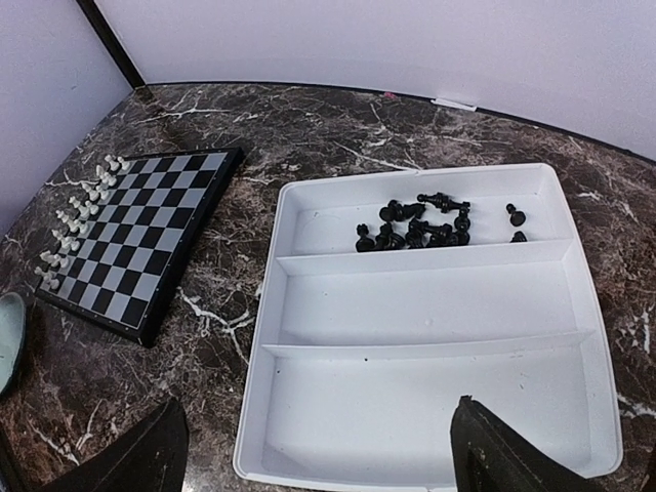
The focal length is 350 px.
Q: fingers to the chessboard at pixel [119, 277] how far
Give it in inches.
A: 14.7
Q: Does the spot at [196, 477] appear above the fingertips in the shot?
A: no
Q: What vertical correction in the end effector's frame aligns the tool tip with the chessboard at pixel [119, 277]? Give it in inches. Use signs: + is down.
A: 4.3
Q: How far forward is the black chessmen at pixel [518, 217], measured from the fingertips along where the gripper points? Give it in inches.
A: 8.3
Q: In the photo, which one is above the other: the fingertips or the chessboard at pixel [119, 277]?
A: the chessboard at pixel [119, 277]
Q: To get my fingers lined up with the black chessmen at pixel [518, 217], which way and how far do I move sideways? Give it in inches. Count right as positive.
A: 7.2
